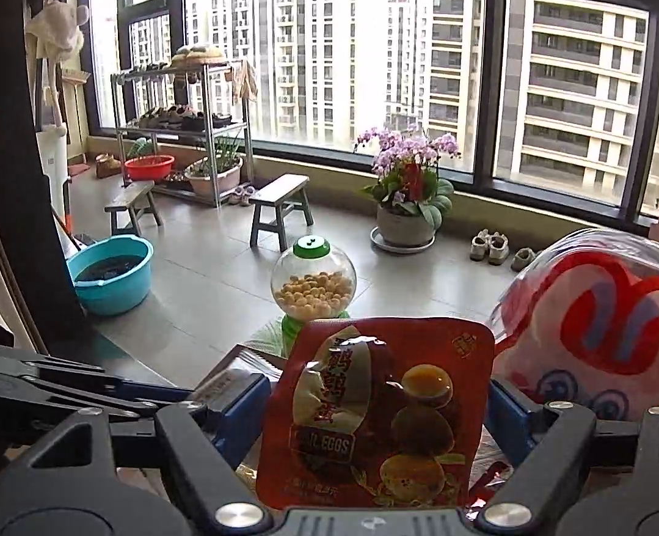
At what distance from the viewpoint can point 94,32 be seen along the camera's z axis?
2.999 meters

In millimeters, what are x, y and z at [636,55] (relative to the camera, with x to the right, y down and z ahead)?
(1147, -829, 1311)

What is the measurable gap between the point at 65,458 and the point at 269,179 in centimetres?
243.1

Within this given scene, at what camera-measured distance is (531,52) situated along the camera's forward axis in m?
1.557

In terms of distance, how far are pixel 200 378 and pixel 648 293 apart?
117.8 centimetres

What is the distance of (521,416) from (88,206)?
2.936 metres

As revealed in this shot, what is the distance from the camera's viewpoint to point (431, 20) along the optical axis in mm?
1744

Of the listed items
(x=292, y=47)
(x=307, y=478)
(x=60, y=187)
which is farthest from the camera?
(x=292, y=47)

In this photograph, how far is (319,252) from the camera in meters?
0.430

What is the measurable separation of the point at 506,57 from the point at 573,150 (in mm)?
477

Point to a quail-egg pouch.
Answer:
[374,417]

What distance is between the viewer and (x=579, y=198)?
5.607ft

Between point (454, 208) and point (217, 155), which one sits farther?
point (217, 155)

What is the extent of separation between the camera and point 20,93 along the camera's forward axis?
3.162 ft

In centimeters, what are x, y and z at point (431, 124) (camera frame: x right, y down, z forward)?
(45.8, -65.8, 198.4)

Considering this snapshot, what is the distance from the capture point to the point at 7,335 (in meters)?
0.689

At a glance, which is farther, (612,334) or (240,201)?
(240,201)

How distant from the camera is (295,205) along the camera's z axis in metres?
2.075
